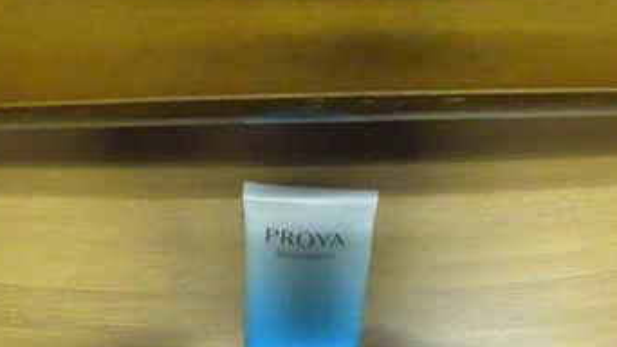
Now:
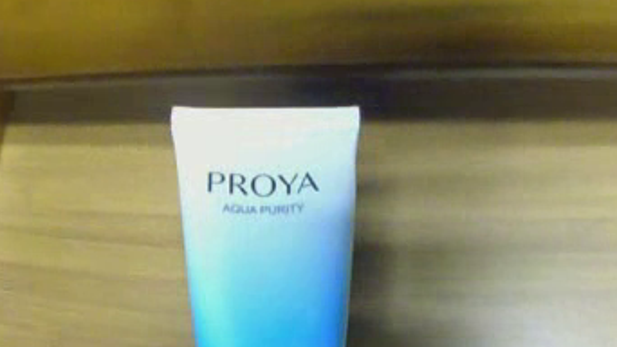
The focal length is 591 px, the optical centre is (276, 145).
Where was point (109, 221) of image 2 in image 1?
out of view
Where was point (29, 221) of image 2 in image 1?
out of view
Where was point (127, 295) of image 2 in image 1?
out of view
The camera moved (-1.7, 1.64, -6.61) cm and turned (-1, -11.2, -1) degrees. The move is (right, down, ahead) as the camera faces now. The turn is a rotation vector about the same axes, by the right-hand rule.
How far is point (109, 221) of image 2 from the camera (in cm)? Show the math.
Match in image 1: out of view, so can't triangulate
Estimated depth ≈ 29.2 cm
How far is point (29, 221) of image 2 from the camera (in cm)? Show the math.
Match in image 1: out of view, so can't triangulate
Estimated depth ≈ 30.6 cm
